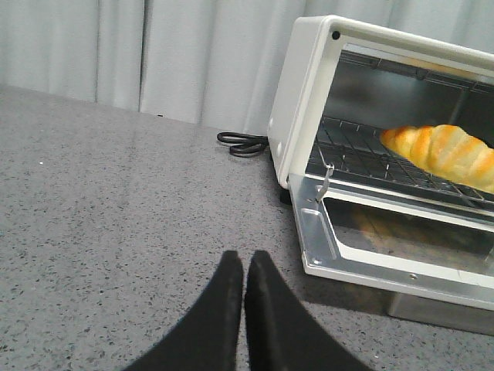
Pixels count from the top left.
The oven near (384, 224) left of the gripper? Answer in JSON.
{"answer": false}
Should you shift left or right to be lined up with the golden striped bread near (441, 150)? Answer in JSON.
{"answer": "right"}
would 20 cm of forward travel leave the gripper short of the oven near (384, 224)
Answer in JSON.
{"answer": true}
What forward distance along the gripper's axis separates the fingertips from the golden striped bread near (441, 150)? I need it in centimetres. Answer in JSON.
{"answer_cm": 27.1}
